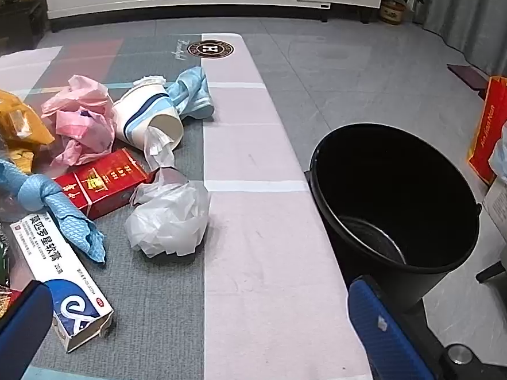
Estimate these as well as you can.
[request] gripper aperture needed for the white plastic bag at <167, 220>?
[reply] 5.9 cm
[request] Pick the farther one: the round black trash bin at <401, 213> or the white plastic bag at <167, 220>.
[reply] The round black trash bin
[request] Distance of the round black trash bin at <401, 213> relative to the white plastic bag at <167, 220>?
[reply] 38.3 cm
